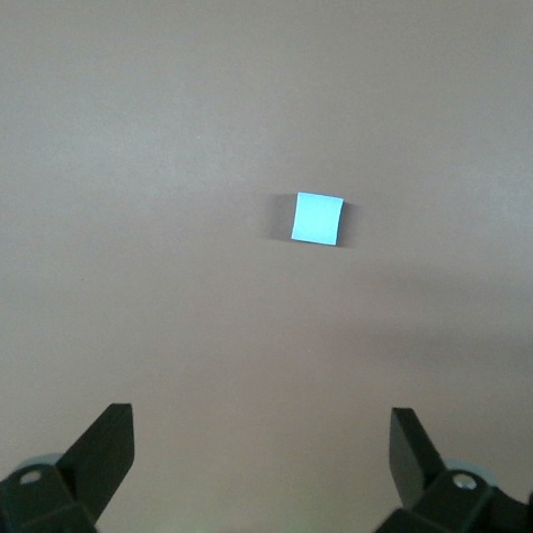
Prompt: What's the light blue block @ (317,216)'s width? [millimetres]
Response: Around 56 mm.

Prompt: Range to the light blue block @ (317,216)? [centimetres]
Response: Around 57.0 cm.

